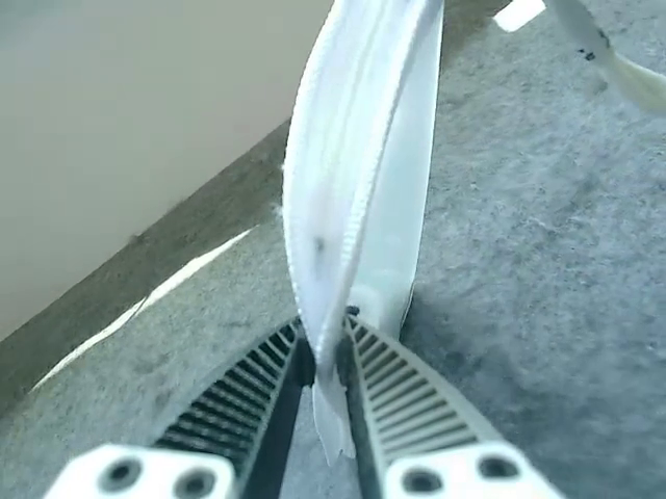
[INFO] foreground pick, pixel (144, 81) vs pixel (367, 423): pixel (367, 423)
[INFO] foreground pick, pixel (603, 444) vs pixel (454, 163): pixel (603, 444)
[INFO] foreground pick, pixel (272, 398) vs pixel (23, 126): pixel (272, 398)
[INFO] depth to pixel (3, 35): 13.8 inches
